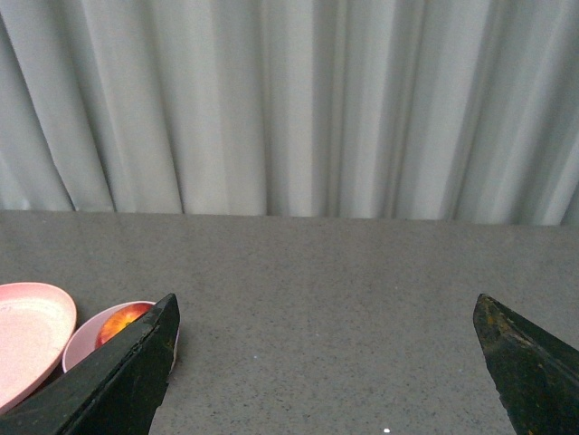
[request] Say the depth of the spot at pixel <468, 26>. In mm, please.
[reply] The spot at pixel <468, 26> is at a depth of 553 mm.
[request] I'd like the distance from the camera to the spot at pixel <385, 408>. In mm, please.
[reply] The estimated depth of the spot at pixel <385, 408> from the camera is 374 mm.
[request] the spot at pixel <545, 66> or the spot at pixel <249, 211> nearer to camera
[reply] Weighing the spot at pixel <545, 66> against the spot at pixel <249, 211> for camera distance, the nearer is the spot at pixel <545, 66>.
